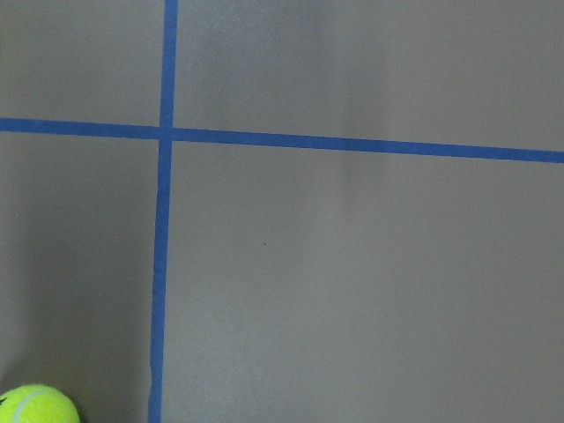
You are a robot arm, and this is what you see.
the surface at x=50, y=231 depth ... 30.7 cm.
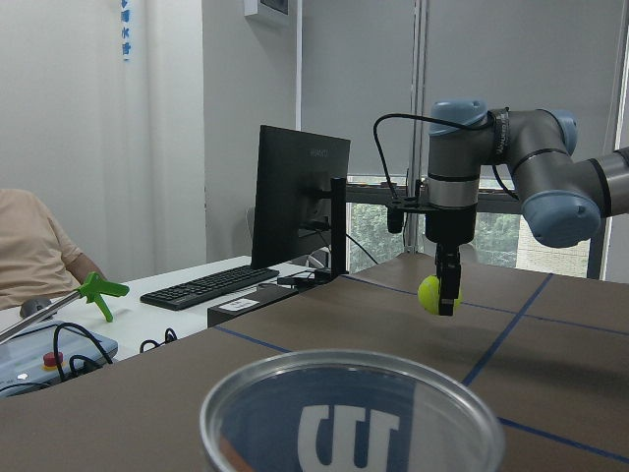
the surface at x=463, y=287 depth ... 107.9 cm.
